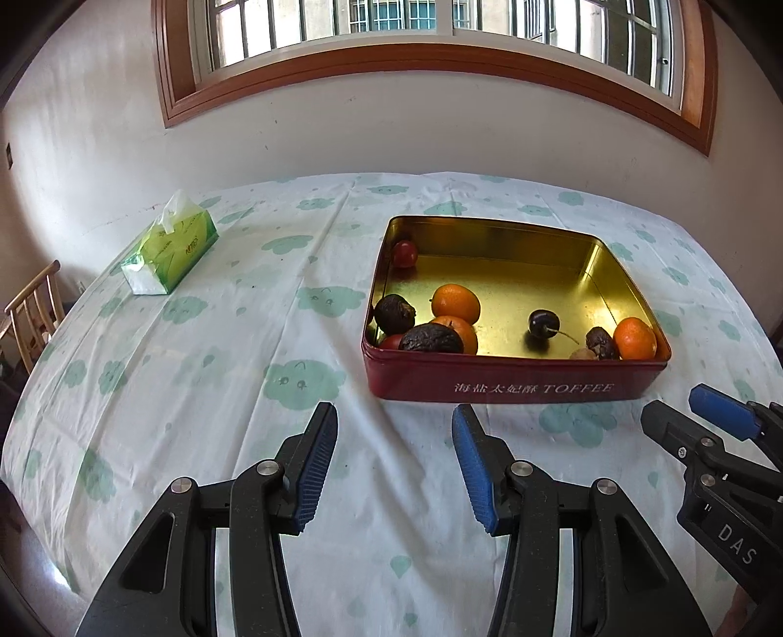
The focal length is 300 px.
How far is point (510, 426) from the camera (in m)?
0.187
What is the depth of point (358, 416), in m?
0.198
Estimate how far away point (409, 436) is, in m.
0.187
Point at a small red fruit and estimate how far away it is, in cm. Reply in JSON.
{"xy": [403, 253], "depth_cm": 29.3}
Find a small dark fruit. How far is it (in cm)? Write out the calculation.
Position in the image: (395, 315)
Opposite edges: (380, 328), (406, 302)
Apparent span = √((406 − 380)² + (328 − 302)²) = 37 px
Actual span ≈ 2.8 cm
Distance from the camera = focal length × actual span / apparent span = 300 × 2.8 / 37 = 22.7 cm
